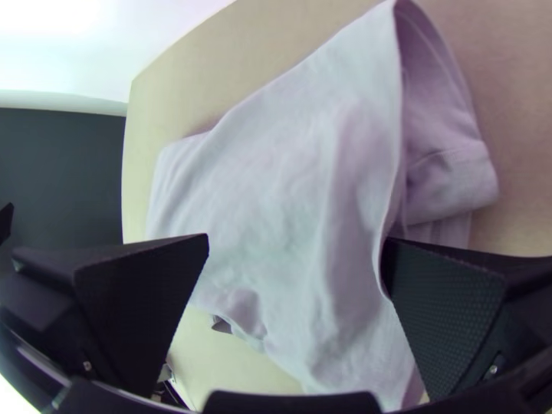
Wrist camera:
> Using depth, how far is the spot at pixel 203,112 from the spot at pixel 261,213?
About 17.9 cm, straight-line.
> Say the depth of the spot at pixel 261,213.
The spot at pixel 261,213 sits about 15.2 cm away.
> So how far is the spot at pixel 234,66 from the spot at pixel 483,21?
That's roughly 21.8 cm.
